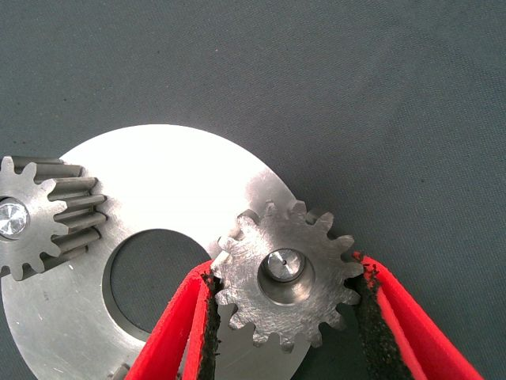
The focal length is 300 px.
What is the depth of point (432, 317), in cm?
13.9
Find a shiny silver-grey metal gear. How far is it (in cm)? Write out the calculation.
Pixel: (288, 309)
Edge pixels: (222, 284), (361, 266)
Apparent span = √((361 − 222)² + (284 − 266)²) = 140 px
True span ≈ 3.7 cm
Depth = focal length × true span ÷ apparent span = 300 × 3.7 ÷ 140 = 7.9 cm
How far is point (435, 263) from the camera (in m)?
0.138
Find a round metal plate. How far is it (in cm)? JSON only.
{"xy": [183, 180], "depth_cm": 12.9}
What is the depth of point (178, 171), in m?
0.129
